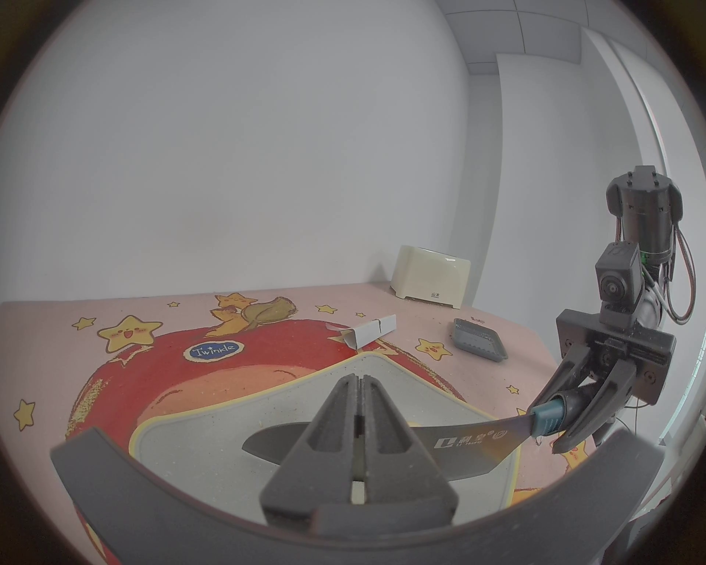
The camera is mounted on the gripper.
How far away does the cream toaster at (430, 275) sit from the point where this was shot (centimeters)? 55.2 centimeters
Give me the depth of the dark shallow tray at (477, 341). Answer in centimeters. 32.7 centimeters
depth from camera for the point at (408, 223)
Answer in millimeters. 814 millimeters
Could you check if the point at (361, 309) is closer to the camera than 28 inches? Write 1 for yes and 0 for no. 1
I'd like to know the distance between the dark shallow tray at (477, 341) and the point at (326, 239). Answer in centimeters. 42.1 centimeters
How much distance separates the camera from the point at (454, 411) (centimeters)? 15.5 centimeters
